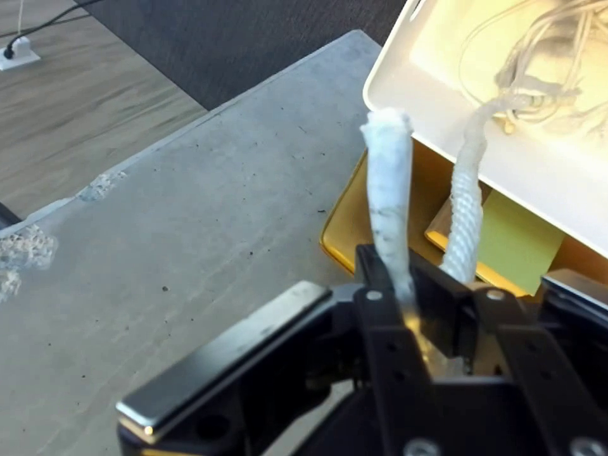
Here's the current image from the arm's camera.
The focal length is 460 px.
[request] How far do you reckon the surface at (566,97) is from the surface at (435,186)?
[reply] 7.8 in
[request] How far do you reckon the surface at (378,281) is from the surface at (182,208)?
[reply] 22.8 in
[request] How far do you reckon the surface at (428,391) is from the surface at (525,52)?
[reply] 24.2 in
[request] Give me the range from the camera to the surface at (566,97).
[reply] 23.3 in
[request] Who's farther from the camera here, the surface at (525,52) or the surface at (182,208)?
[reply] The surface at (182,208)
